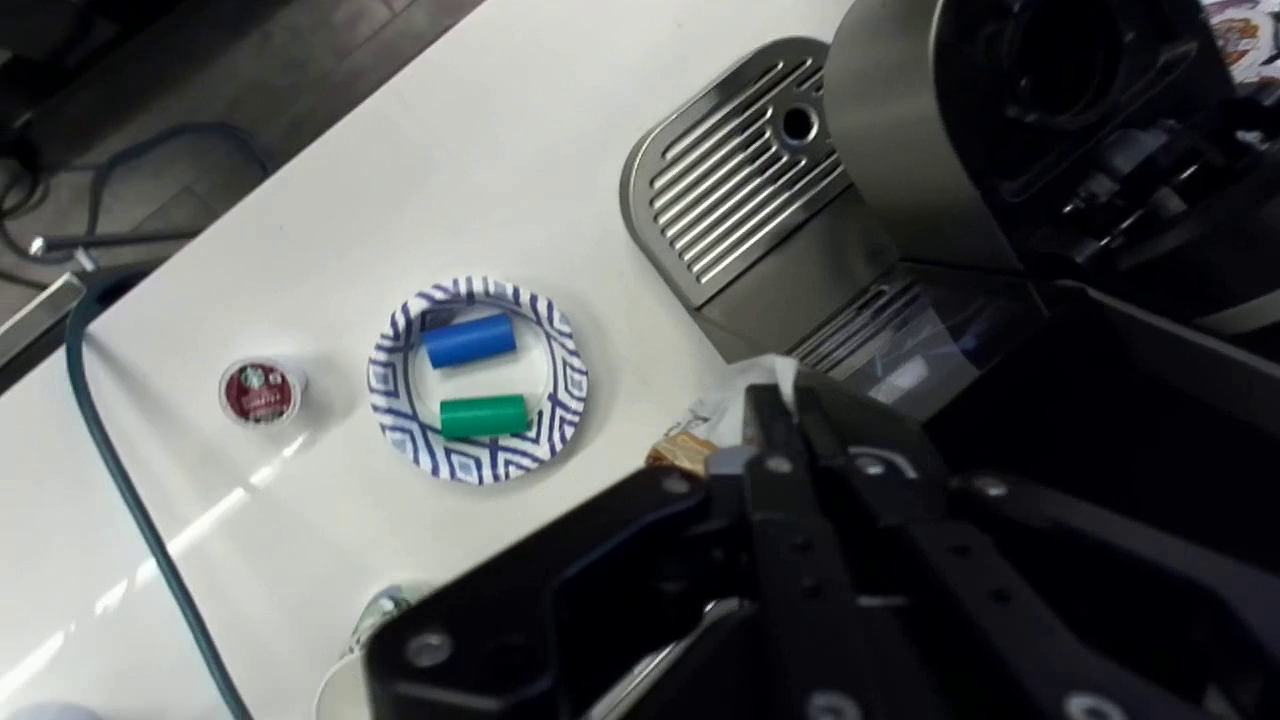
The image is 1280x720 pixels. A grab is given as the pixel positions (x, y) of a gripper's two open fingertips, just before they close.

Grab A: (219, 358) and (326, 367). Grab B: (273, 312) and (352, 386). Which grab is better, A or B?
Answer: A

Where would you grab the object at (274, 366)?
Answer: [[232, 344], [310, 420]]

